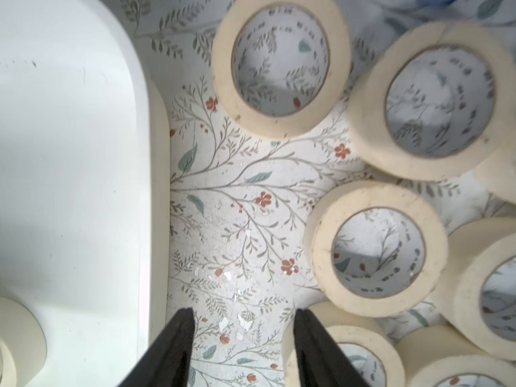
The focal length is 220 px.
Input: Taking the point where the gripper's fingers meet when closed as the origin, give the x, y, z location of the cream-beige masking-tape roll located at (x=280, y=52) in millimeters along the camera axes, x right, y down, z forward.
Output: (34, -180, 123)
